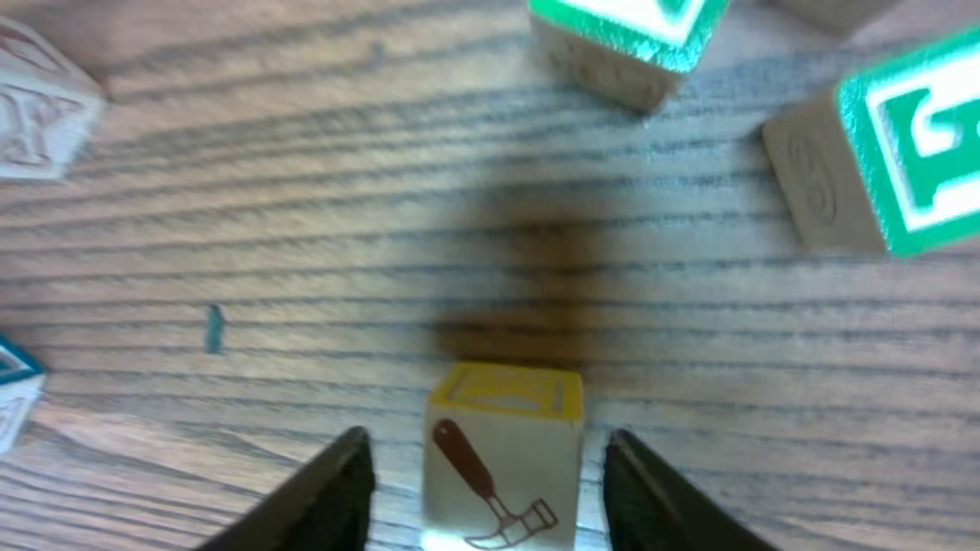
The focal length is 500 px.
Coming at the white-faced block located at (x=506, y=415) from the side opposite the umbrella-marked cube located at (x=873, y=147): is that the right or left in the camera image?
Left.
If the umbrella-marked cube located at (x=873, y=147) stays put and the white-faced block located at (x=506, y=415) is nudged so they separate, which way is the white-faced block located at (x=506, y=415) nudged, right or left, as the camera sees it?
Left.
